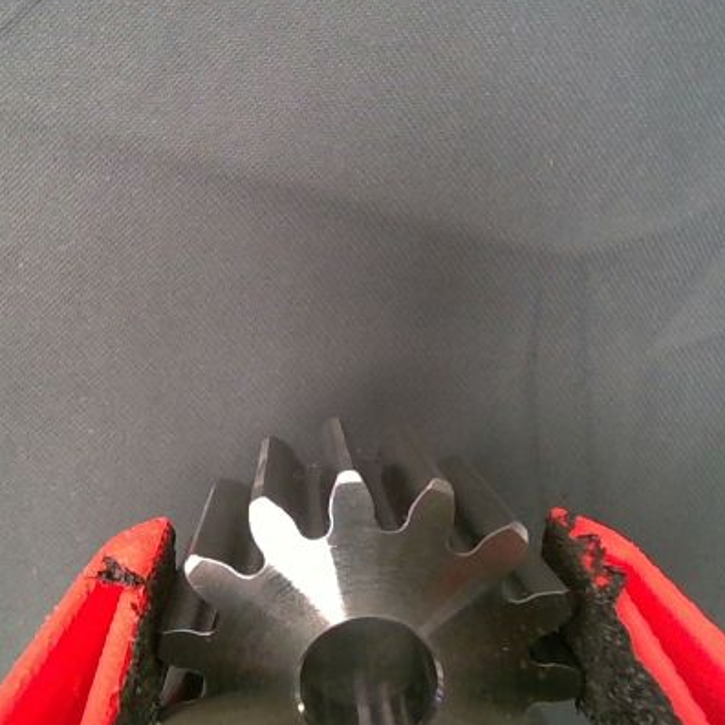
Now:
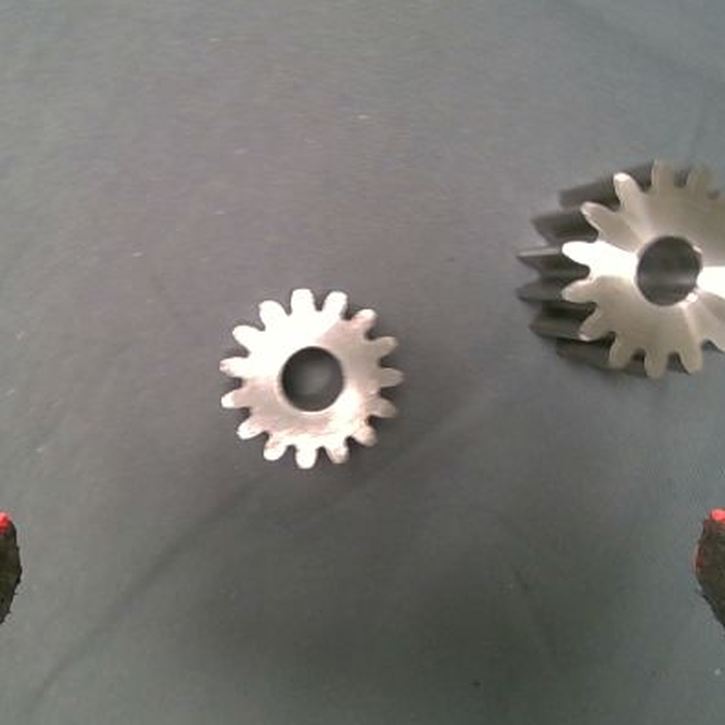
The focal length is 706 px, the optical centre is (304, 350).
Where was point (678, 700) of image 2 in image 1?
out of view
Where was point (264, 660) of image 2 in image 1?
out of view
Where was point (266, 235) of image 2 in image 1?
hidden
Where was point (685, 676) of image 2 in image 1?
out of view
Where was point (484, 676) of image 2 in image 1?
out of view
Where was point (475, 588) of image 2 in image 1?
out of view
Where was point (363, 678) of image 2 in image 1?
out of view
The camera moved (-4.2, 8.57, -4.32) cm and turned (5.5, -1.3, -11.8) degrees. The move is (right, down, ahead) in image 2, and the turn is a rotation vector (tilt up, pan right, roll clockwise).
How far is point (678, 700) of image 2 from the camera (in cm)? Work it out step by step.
In image 1: out of view, so can't triangulate
Depth by eye ≈ 21.1 cm
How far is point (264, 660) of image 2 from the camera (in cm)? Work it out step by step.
In image 1: out of view, so can't triangulate
Depth by eye ≈ 20.1 cm
